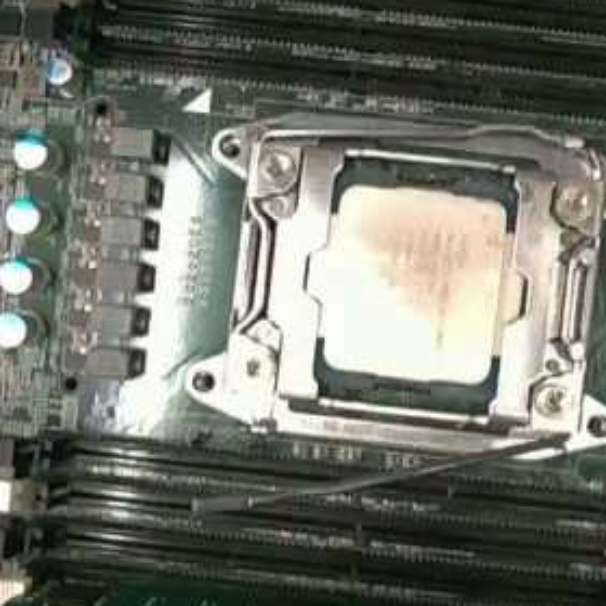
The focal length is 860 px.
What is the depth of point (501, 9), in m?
0.203
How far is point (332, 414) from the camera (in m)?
0.204
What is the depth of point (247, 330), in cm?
20.3
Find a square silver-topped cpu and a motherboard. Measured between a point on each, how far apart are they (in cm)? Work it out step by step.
Square silver-topped cpu: pixel (418, 260), depth ≈ 19.8 cm
Motherboard: pixel (332, 286), depth ≈ 19.9 cm
Gap in the image plane ≈ 2.1 cm
Depth gap = 19.9 − 19.8 = 0.1 cm
Straight-line distance = √(gap in the image plane² + depth gap²) = √(2.1² + 0.1²) = 2.1 cm
